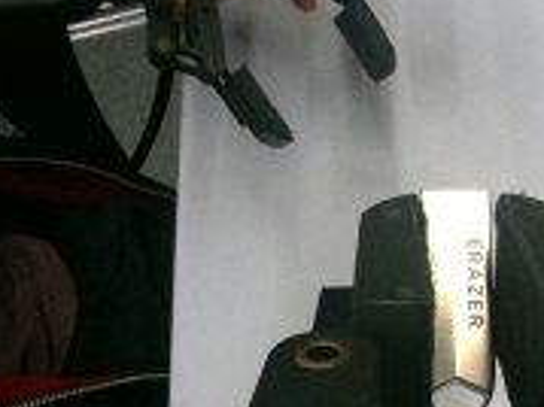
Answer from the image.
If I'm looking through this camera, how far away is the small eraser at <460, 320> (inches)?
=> 3.6
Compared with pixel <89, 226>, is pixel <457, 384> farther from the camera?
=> No
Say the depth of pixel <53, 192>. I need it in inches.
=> 20.5
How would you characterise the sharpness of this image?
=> Slightly blurred and low in resolution.
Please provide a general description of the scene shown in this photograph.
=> In the foreground, a black gripper holds a small silver object marked "ERAZER" over a plain white surface. Another dark mechanical gripper is visible towards the top, with part of a hand near the upper edge. Dark material with red areas and zips lies along the left side.
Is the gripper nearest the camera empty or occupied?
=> It is occupied, with a silver object held between its jaws.
